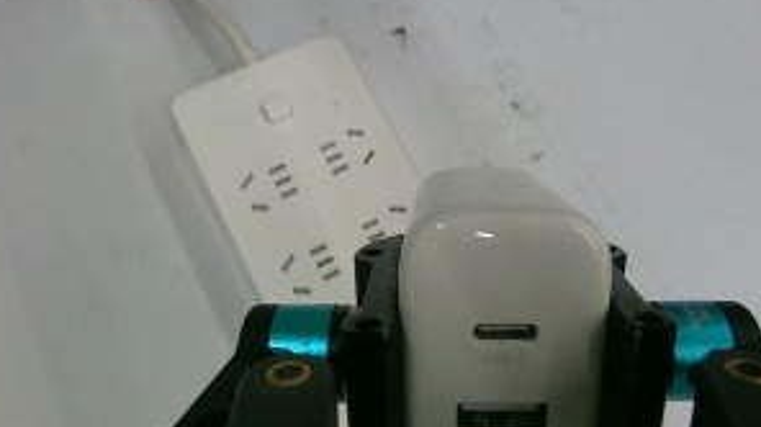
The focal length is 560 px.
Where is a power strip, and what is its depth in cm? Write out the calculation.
Position in the image: (312, 178)
Edge pixels: (222, 219), (392, 134)
Apparent size = sqrt((392 - 222)^2 + (219 - 134)^2) = 190 px
True size ≈ 8.5 cm
Depth = focal length * true size / apparent size = 560 * 8.5 / 190 = 25.1 cm
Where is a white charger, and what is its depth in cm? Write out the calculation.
Position in the image: (505, 255)
Edge pixels: (407, 347), (600, 347)
Apparent size = 600 - 407 = 193 px
True size ≈ 2.9 cm
Depth = focal length * true size / apparent size = 560 * 2.9 / 193 = 8.4 cm
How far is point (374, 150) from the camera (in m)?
0.26
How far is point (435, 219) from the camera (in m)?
0.08
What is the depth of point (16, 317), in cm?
24.7
